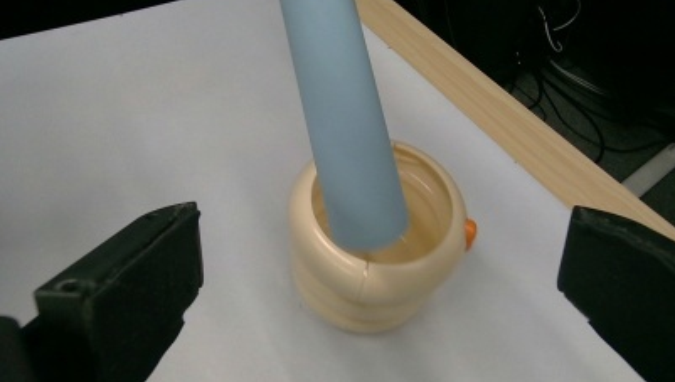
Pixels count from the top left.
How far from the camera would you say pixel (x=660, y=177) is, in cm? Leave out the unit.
121.0
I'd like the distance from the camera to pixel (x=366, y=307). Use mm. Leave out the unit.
199
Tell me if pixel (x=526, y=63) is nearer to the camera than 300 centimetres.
Yes.
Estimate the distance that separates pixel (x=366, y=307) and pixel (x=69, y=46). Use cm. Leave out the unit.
42.6
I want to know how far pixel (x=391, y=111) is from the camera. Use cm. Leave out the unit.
37.6
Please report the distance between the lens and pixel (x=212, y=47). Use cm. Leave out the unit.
41.2
